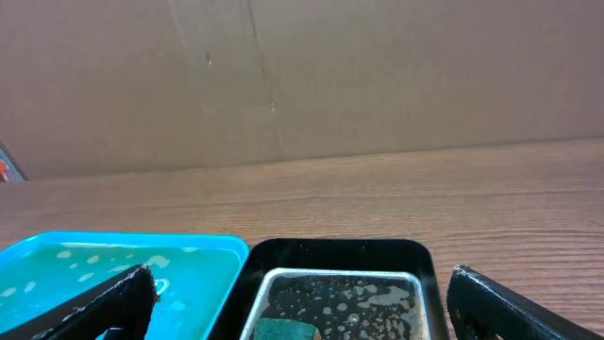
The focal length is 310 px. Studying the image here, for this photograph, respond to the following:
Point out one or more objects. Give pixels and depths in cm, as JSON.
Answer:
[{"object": "cardboard wall", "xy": [302, 76], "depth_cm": 56.6}]

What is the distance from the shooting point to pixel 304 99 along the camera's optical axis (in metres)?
0.587

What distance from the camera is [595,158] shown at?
470 millimetres

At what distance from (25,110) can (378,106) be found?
81.5 cm

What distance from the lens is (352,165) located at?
58.4 centimetres

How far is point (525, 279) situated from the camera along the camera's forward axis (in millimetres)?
295

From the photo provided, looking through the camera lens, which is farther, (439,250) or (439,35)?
(439,35)

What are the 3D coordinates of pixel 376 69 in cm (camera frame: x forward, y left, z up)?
(54.0, -13.6, 17.5)

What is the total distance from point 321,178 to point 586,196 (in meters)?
0.371

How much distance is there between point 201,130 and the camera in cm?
65.6

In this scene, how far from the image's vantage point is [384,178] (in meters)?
0.522

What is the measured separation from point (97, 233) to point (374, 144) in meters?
0.504

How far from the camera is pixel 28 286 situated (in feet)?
1.315

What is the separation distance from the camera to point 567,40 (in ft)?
1.550

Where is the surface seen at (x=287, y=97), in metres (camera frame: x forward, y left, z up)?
(0.591, 0.023, 0.137)

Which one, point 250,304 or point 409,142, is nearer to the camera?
point 250,304

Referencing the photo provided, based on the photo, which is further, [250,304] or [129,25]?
[129,25]

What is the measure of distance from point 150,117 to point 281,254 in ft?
1.585
